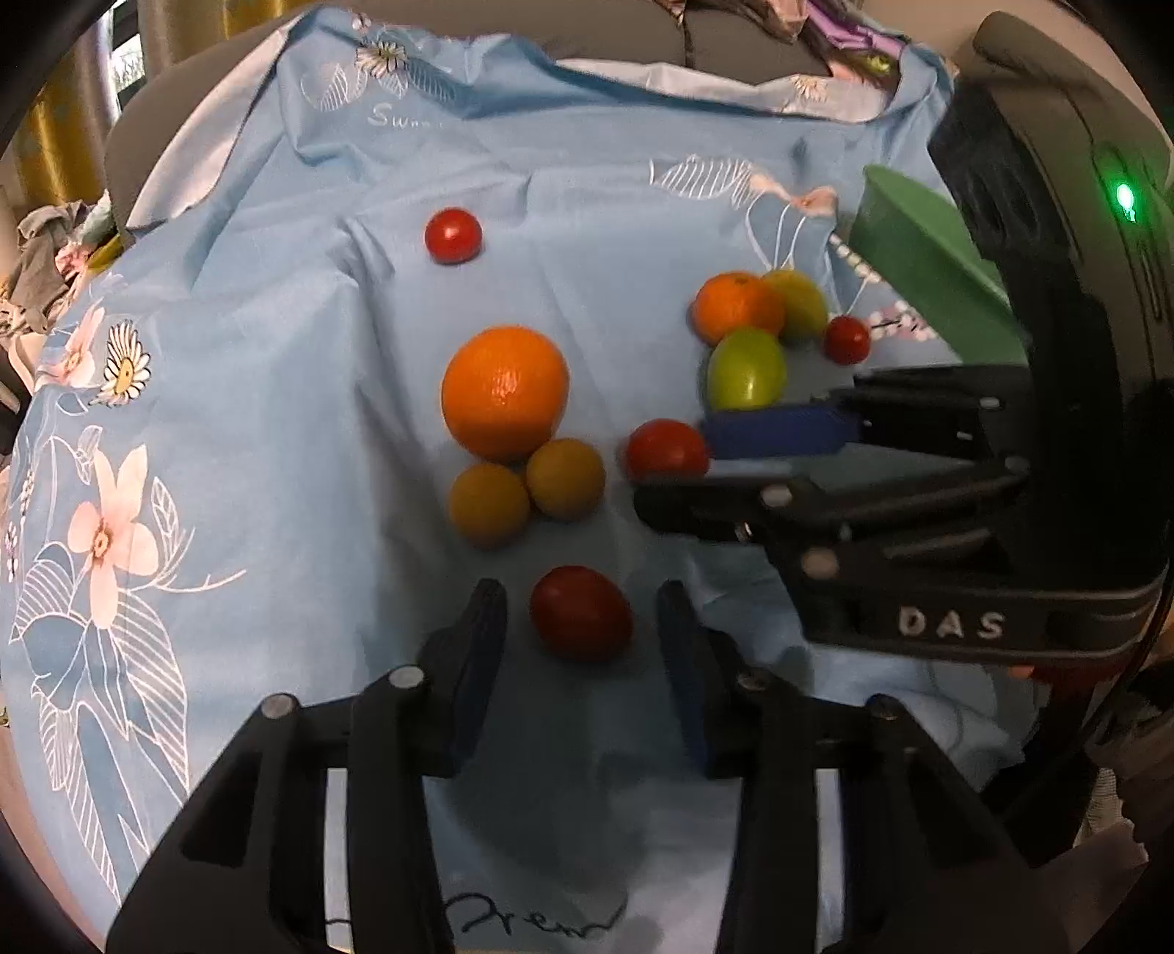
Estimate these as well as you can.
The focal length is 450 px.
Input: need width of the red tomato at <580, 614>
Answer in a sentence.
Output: The physical width of the red tomato at <580, 614> comes out to 1.1 in.
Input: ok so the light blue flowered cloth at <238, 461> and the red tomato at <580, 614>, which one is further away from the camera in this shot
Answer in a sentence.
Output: Measured from the camera, the farther of the light blue flowered cloth at <238, 461> and the red tomato at <580, 614> is the light blue flowered cloth.
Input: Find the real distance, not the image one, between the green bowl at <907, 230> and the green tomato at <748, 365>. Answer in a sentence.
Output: Taking depth into account, the green bowl at <907, 230> and the green tomato at <748, 365> are 6.2 in apart.
